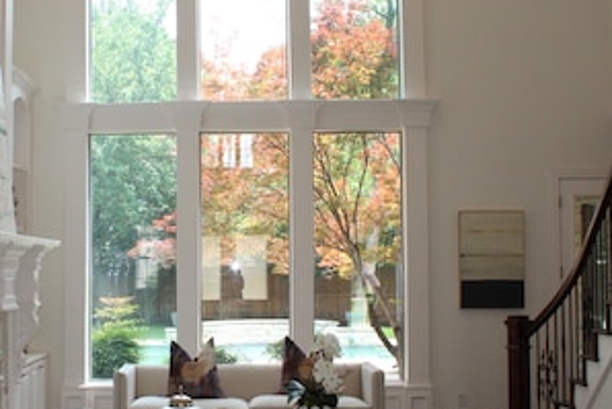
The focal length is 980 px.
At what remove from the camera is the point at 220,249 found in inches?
368

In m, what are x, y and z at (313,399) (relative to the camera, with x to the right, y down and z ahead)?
(0.04, 1.34, 6.78)

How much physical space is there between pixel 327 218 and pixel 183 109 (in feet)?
5.61

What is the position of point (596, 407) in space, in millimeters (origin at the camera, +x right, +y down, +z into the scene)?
(1959, 1389, 6967)

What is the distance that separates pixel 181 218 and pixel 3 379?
2.73m

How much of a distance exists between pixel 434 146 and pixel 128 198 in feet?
9.65

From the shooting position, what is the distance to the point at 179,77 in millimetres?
9295

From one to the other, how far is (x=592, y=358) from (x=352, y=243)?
2936 millimetres

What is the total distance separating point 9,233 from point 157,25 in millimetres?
3512

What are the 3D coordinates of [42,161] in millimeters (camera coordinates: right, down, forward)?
(-2512, -414, 9126)

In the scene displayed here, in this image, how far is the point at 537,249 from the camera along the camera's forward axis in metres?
9.50

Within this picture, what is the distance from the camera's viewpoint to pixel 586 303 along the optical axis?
7.21 m

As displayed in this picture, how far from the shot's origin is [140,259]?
927 centimetres

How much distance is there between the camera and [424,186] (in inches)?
369

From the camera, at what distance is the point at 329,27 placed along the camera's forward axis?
31.3 feet

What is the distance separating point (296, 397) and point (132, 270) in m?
2.89

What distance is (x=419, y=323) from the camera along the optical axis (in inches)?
366

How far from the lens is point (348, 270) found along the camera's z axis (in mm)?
9402
